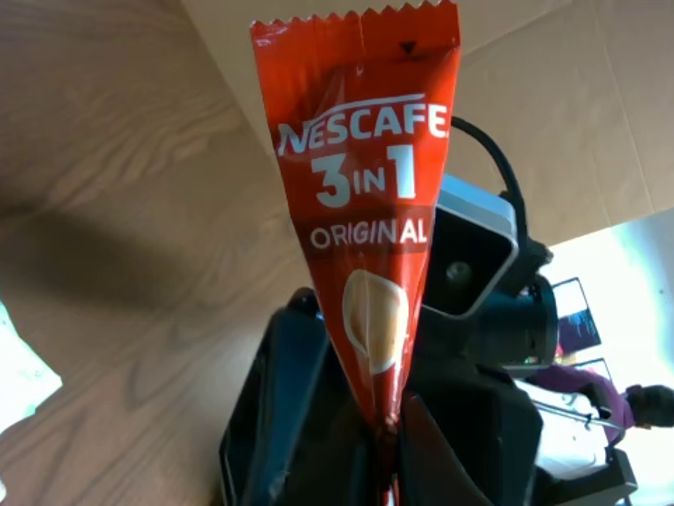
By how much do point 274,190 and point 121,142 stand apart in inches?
13.99

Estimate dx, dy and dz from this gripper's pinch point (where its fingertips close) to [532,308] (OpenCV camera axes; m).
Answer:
(0.095, -0.005, 0.135)

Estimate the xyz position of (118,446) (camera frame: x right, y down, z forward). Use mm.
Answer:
(-228, 203, 497)

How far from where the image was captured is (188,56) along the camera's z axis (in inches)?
33.44

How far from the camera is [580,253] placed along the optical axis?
3.26 m

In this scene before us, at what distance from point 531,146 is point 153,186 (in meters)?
0.64

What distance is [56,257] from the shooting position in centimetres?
51.0

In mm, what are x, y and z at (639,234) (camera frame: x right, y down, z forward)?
(2194, -138, 3107)

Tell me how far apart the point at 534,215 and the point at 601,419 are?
533 millimetres

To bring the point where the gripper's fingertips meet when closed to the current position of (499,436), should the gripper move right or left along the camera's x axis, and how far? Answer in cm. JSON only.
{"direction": "right", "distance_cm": 4.7}

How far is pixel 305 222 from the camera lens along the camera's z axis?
0.08 metres

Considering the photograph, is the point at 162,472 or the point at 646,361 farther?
the point at 646,361

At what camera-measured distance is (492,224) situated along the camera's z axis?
0.15 m

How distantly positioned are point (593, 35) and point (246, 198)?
65.7cm

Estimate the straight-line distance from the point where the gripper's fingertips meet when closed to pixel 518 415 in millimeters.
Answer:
90

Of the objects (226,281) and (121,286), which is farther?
(226,281)

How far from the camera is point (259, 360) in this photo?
0.503 feet

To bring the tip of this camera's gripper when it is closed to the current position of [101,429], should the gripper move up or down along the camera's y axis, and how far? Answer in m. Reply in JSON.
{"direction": "down", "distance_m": 0.147}

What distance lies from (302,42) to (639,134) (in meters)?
0.87

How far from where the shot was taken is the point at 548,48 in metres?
0.73

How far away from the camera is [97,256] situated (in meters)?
0.55

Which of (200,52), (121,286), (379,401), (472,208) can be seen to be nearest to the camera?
(379,401)

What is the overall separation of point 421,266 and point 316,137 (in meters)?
0.03

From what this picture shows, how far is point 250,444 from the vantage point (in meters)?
0.16

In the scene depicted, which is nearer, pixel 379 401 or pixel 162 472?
pixel 379 401

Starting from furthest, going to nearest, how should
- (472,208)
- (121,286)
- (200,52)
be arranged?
1. (200,52)
2. (121,286)
3. (472,208)

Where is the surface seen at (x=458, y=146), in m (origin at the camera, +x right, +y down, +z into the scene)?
(0.229, -0.199, 0.840)
